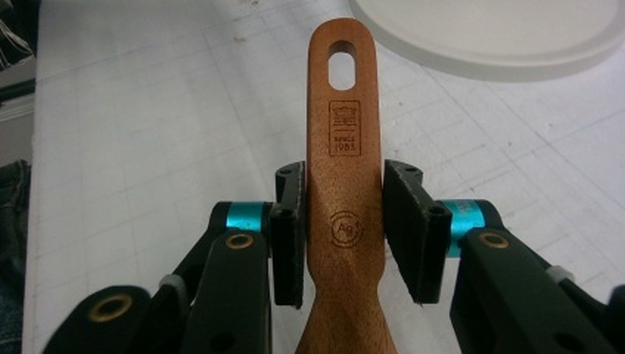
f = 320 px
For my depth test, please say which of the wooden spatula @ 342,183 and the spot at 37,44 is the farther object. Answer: spot at 37,44
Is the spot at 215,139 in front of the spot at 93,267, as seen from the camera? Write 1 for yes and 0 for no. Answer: 0
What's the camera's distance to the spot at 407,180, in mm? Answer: 81
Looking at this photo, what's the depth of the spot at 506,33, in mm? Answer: 212
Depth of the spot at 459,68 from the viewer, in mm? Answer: 204
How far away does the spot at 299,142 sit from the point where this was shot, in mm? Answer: 186
